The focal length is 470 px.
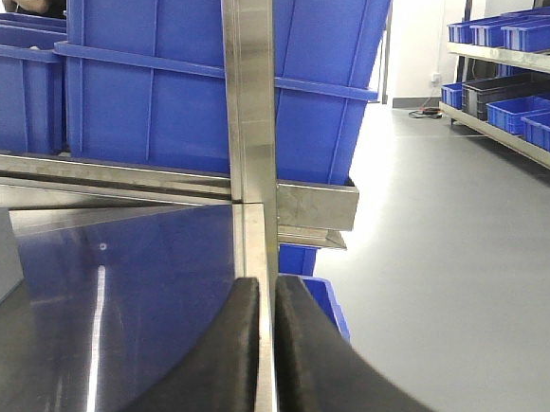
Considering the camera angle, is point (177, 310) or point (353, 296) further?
point (353, 296)

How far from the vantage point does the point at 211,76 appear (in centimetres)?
67.3

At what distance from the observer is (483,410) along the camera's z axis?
1.354 metres

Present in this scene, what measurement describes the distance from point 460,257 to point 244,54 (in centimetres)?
189.5

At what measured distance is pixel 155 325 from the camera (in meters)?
0.401

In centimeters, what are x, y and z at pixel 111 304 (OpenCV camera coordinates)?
(-14.9, 9.0, 43.0)

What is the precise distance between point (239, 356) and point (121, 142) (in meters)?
0.696

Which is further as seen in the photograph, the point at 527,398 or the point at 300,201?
the point at 527,398

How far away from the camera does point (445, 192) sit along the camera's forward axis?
9.793 ft

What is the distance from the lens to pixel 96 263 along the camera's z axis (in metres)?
0.502

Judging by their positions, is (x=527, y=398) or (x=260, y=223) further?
(x=527, y=398)

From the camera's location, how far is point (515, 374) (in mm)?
1488

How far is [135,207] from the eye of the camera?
65.2 centimetres

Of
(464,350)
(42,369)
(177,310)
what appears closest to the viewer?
(42,369)

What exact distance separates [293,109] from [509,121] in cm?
310.7

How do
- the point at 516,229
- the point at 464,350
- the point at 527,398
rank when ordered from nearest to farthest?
the point at 527,398 < the point at 464,350 < the point at 516,229

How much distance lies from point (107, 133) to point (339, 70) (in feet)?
1.200

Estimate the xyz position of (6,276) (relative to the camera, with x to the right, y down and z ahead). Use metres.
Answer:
(-0.252, 0.066, 0.441)

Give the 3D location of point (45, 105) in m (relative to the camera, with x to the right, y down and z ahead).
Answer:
(-0.344, -0.151, 0.700)

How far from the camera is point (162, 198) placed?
0.678 metres

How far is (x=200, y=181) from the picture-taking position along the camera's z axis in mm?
694

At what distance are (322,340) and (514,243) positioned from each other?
2.505m

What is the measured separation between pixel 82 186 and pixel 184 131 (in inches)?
6.66
